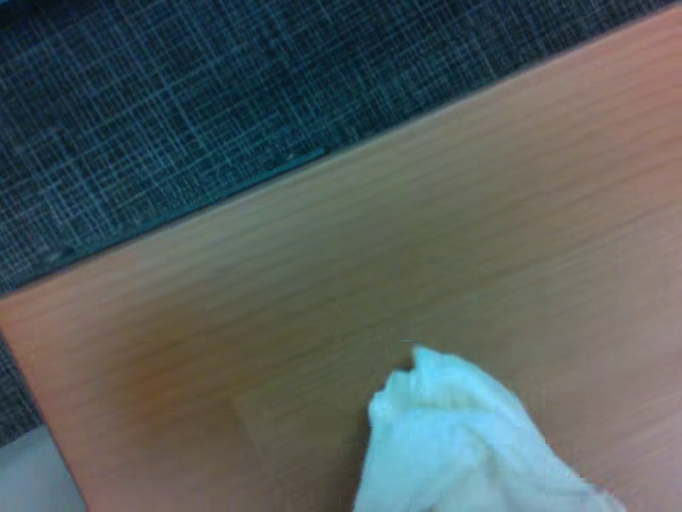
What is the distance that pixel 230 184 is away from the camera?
22.57 inches

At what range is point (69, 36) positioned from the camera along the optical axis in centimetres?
54.0

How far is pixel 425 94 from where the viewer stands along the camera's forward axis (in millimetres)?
566

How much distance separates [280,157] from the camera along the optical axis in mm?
572

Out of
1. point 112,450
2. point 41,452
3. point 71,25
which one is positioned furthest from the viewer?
point 71,25

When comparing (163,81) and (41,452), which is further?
(163,81)

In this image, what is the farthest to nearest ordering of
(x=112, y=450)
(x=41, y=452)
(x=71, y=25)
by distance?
(x=71, y=25)
(x=41, y=452)
(x=112, y=450)

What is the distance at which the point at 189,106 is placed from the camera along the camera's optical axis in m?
0.56

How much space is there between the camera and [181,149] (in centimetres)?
56.4

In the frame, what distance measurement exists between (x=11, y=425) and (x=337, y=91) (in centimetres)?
42.2

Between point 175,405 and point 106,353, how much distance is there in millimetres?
17

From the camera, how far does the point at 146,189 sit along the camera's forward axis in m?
0.57

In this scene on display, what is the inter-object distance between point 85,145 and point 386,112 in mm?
263

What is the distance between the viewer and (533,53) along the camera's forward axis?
0.57 metres

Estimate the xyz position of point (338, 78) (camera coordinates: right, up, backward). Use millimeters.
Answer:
(-10, 158, -559)

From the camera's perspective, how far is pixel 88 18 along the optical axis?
53.9 centimetres

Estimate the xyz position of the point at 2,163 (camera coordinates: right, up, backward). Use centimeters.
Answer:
(-29.9, 8.3, -55.5)

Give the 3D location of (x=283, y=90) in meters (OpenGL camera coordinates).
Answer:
(-0.058, 0.148, -0.559)

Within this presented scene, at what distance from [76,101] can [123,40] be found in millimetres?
66

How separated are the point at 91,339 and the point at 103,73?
1.583 ft

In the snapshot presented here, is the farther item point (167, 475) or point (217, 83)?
point (217, 83)

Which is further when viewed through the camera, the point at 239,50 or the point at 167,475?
the point at 239,50
